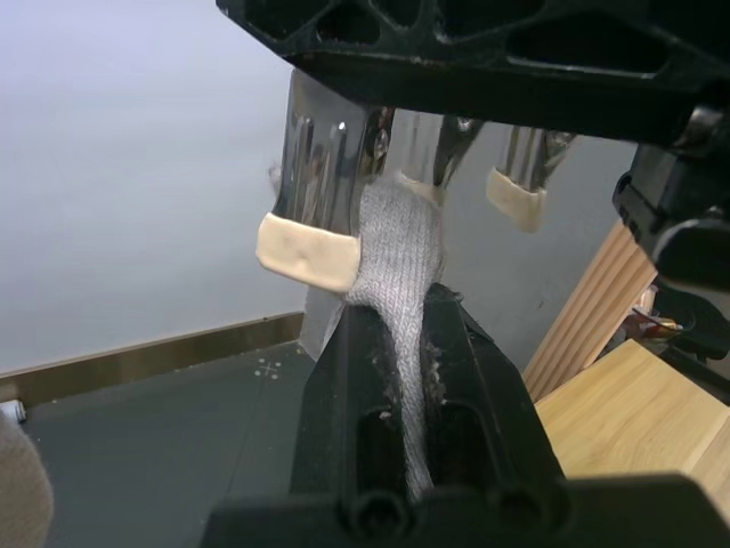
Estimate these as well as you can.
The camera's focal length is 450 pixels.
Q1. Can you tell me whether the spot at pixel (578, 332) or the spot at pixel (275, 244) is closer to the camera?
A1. the spot at pixel (275, 244)

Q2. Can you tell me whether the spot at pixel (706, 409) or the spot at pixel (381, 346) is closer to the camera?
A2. the spot at pixel (381, 346)

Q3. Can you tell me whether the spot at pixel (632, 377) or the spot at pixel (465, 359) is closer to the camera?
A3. the spot at pixel (465, 359)

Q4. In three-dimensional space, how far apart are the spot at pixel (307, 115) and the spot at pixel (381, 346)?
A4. about 43mm

